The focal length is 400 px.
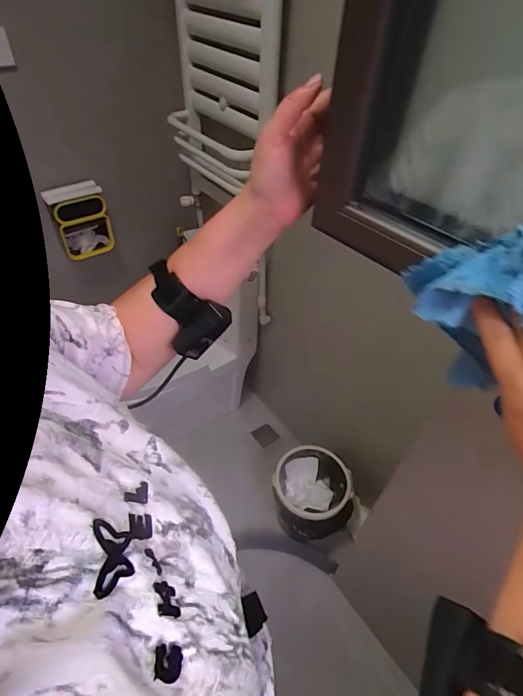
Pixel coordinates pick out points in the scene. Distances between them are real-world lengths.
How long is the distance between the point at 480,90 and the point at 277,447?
1397 millimetres

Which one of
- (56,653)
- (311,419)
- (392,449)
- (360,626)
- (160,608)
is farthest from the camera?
(311,419)

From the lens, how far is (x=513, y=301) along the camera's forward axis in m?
0.263

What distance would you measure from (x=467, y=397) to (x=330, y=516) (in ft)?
1.952

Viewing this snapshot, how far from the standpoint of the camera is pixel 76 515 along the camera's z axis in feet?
0.733

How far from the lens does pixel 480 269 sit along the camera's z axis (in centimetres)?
29.0

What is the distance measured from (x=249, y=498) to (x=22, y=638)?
1.380m

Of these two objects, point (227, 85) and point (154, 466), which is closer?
point (154, 466)

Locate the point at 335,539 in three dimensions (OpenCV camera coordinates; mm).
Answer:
(261, 674, 1423)

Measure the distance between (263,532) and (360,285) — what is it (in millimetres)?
940

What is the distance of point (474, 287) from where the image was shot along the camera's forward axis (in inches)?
11.18

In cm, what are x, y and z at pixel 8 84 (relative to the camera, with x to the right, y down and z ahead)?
(-74.0, -77.1, 118.1)

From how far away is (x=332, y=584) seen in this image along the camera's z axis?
1.357 m

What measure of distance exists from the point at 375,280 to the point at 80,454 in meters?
1.200

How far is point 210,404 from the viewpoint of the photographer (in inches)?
64.65

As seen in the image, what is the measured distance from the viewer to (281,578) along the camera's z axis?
1.388 meters

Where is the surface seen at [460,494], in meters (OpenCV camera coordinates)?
(0.661, 0.485, 1.339)

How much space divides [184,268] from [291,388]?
1277 mm

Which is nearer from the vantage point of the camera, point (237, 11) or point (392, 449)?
point (237, 11)

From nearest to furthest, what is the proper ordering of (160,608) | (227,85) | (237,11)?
(160,608) < (237,11) < (227,85)

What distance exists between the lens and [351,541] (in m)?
1.407

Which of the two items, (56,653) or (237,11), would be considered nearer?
(56,653)

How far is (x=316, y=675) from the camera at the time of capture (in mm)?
1195
